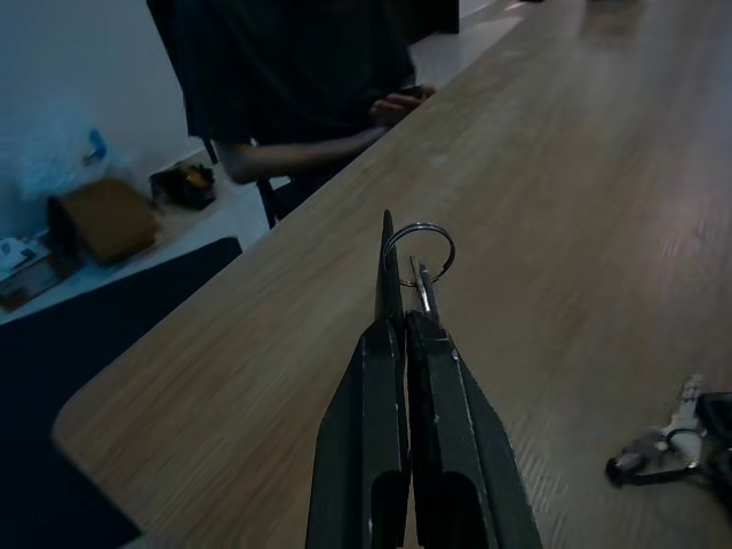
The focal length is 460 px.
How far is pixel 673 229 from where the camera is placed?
1.111 ft

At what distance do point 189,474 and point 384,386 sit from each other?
0.738 feet

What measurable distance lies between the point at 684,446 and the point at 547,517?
0.076m

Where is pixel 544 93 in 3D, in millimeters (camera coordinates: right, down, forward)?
(211, -213, 526)

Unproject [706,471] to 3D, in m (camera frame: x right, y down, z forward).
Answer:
(0.159, 0.090, 0.210)

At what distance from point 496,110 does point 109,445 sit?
48.4 centimetres

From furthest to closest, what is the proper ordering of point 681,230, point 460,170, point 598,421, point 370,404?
point 460,170 > point 681,230 > point 598,421 > point 370,404

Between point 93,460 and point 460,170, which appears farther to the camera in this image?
point 460,170

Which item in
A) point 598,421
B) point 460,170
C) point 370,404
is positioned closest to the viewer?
point 370,404

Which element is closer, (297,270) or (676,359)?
(676,359)

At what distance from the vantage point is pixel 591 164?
0.415 metres

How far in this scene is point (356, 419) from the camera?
2.80 inches

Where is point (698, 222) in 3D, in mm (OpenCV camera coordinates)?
(252, -41, 339)

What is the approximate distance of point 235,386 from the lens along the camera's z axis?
0.295m

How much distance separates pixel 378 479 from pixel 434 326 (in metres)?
0.039

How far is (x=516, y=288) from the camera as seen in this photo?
322 mm

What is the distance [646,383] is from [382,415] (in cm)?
24.3

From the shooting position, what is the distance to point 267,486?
245 mm

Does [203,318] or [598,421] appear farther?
[203,318]

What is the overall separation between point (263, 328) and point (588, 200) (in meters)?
0.282

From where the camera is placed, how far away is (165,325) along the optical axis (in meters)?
0.345

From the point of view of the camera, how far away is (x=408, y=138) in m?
0.499

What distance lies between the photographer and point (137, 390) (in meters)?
0.303
